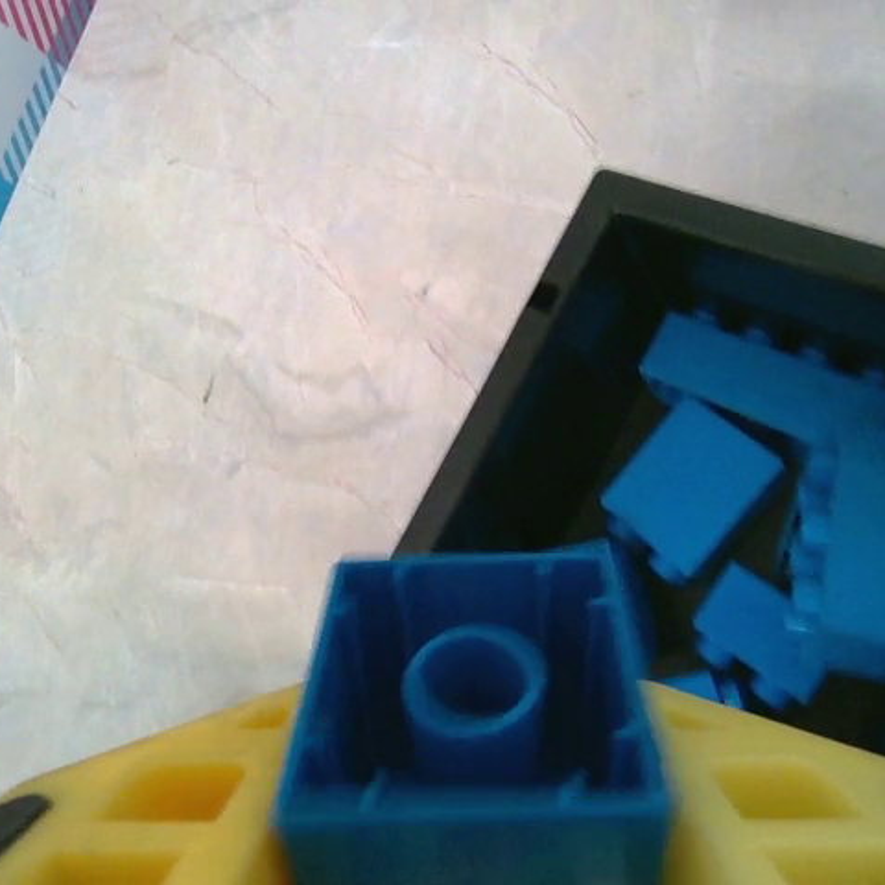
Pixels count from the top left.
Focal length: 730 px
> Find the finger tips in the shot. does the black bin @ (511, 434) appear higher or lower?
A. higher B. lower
A
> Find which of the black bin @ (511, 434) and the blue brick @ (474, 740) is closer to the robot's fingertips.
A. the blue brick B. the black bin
A
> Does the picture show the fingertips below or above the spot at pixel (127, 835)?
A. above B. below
A
